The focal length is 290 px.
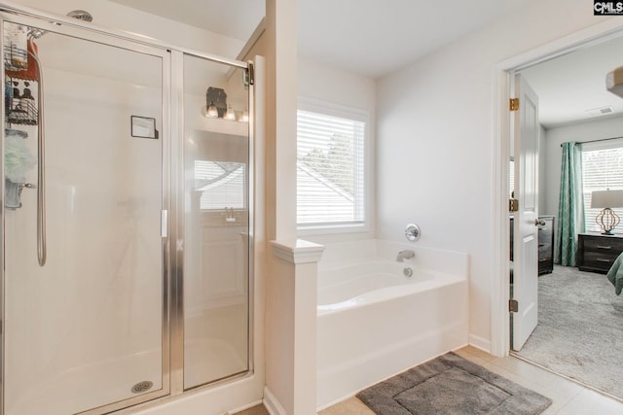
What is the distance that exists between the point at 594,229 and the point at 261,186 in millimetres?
5847

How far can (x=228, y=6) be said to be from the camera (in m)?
1.94

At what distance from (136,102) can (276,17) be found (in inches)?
42.8

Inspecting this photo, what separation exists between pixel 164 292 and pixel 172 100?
1.08 m

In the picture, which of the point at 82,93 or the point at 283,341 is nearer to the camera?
the point at 283,341

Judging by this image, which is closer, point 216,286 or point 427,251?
point 216,286

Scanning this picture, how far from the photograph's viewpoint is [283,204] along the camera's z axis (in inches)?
63.0

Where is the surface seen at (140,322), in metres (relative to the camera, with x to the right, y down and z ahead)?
(-1.14, 0.77, 1.92)

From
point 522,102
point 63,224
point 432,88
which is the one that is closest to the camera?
point 63,224

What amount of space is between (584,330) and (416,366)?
1.70 m

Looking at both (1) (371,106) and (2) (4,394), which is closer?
(2) (4,394)

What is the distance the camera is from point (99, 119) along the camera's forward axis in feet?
6.16

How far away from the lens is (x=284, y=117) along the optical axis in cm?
160

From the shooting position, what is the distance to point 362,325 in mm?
1733

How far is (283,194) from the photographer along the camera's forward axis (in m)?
1.60

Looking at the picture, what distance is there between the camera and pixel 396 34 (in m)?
2.29

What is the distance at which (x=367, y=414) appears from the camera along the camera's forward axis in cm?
154

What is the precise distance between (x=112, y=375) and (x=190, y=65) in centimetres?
189

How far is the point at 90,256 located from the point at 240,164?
1.15 meters

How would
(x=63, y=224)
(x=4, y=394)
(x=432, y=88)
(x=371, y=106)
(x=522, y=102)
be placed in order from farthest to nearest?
(x=371, y=106), (x=432, y=88), (x=522, y=102), (x=63, y=224), (x=4, y=394)

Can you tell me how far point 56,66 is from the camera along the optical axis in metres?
1.69

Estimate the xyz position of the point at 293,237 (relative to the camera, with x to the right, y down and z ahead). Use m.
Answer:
(-0.10, 0.17, 1.64)

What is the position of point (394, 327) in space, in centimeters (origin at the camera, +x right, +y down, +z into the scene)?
(54, 78, 187)
